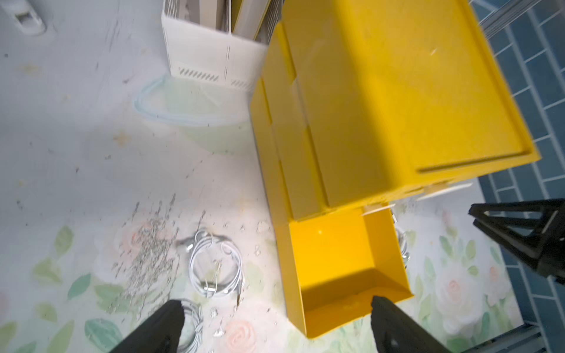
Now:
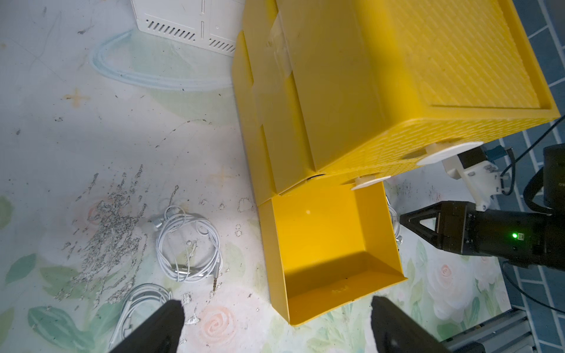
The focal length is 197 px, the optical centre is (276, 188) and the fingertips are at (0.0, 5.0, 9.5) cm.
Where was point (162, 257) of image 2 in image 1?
[193, 275]
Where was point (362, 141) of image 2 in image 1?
[369, 196]
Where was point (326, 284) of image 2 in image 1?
[338, 300]
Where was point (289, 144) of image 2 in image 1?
[306, 182]
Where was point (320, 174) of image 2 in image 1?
[333, 210]
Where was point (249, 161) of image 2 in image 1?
[266, 187]
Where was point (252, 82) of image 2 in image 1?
[270, 121]
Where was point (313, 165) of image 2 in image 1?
[328, 203]
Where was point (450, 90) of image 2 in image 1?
[438, 152]
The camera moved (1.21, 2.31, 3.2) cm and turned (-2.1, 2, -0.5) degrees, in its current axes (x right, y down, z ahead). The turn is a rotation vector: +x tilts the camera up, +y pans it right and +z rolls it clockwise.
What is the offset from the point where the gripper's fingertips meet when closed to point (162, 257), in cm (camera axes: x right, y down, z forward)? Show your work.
In image 1: (193, 275)
Lens distortion: small
Without the rotation = (193, 275) rotated by (2.1, -2, 0.5) degrees = (185, 267)
Shift in x = 185 - 162 = 23 px
Pixels from centre = 185 - 276 = -91 px
Depth = (focal length * move right - pixels from centre * move ahead) / shift = (197 * 1.21 - (-91) * 3.2) / 23 = (238.37 - (-291.2)) / 23 = 529.57 / 23 = 23.0 cm
Right of the camera ~ -13.2 cm
Down from the camera ~ 7.4 cm
Offset = (right, down, depth) - fingertips = (-13.2, 7.4, 23.0) - (0.0, 5.0, 9.5) = (-13.2, 2.4, 13.5) cm
Is that point where the fingertips would close? no
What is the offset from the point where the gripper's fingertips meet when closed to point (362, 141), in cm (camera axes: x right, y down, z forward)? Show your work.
In image 1: (369, 196)
Lens distortion: small
Without the rotation = (369, 196) rotated by (2.1, -2, 0.5) degrees = (361, 189)
Shift in y = 189 - 141 = 48 px
Pixels from centre = 189 - 188 = 1 px
Depth = (focal length * move down - pixels from centre * move ahead) / shift = (197 * 2.31 - 1 * 3.2) / 48 = (455.07 - 3.2) / 48 = 451.87 / 48 = 9.4 cm
Right of the camera = (x - centre x) * depth / focal length = (362 - 276) * 9.4 / 197 = 4.1 cm
Down from the camera = (y - centre y) * depth / focal length = (141 - 188) * 9.4 / 197 = -2.2 cm
Offset = (right, down, depth) - fingertips = (4.1, -2.2, 9.4) - (0.0, 5.0, 9.5) = (4.1, -7.2, -0.1) cm
Is that point where the fingertips would close? no
